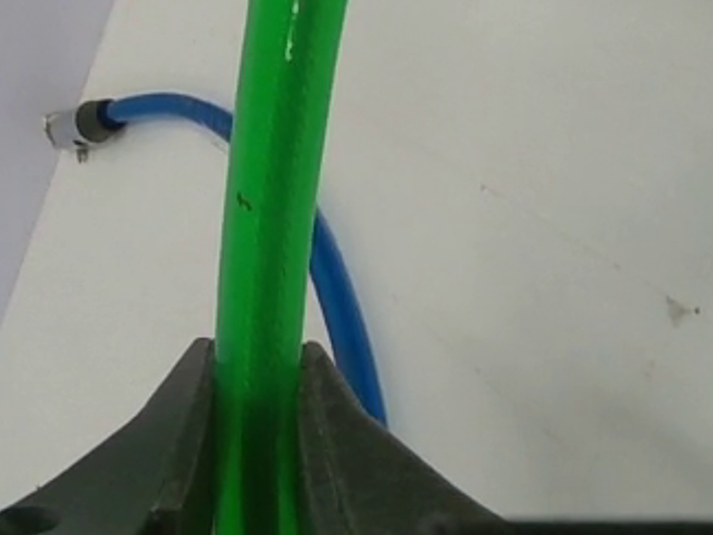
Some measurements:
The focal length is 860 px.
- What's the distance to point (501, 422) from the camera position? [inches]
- about 9.7 inches
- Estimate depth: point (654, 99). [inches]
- about 8.9 inches
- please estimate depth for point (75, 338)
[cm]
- about 48.6 centimeters
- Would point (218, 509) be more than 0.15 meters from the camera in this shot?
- nope
